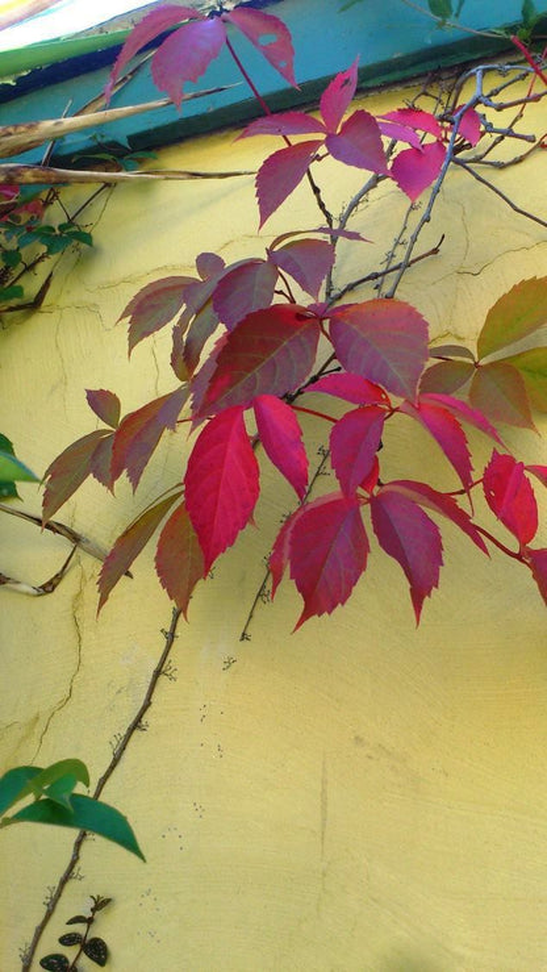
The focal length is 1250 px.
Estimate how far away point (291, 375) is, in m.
0.723
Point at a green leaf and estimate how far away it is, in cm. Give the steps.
Pixel: (84, 820)
Opposite edges: (24, 806), (133, 833)
Apparent size = √((133 - 24)² + (833 - 806)²) = 112 px
Actual size ≈ 5.7 cm
Depth = focal length × actual size / apparent size = 1250 × 5.7 / 112 = 63.6 cm
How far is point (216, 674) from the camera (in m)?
0.858
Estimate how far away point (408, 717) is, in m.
0.789
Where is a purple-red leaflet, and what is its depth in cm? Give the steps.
Pixel: (221, 483)
Opposite edges: (205, 572), (229, 408)
Apparent size = √((229 - 205)² + (572 - 408)²) = 166 px
Actual size ≈ 9.5 cm
Depth = focal length × actual size / apparent size = 1250 × 9.5 / 166 = 71.5 cm
